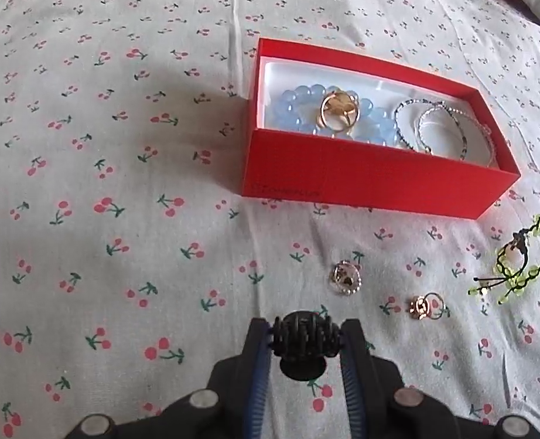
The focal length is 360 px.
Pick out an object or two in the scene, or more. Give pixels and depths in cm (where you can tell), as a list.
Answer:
- bracelet [524, 265]
- red box [366, 177]: 20.2 cm
- pearl-rimmed charm [347, 278]: 19.6 cm

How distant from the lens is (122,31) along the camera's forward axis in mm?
280

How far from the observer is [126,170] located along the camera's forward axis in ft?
0.668

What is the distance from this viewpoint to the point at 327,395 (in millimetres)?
156

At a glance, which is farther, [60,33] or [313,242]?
[60,33]

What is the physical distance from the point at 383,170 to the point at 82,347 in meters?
0.184

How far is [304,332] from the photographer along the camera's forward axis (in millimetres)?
112

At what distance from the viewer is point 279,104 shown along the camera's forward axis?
20.6 centimetres

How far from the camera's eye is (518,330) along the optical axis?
7.48 inches

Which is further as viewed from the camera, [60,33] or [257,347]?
[60,33]

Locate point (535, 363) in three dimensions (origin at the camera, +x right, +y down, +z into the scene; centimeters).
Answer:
(17.2, 9.2, 17.4)

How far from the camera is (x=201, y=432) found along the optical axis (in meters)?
0.067

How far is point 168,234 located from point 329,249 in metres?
0.090

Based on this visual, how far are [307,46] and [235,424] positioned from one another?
0.226 m

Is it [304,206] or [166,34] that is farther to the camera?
[166,34]

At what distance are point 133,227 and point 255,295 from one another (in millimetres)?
74

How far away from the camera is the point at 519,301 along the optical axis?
0.663 feet

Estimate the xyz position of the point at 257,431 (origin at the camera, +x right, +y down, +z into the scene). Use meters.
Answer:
(-0.004, 0.050, 0.074)
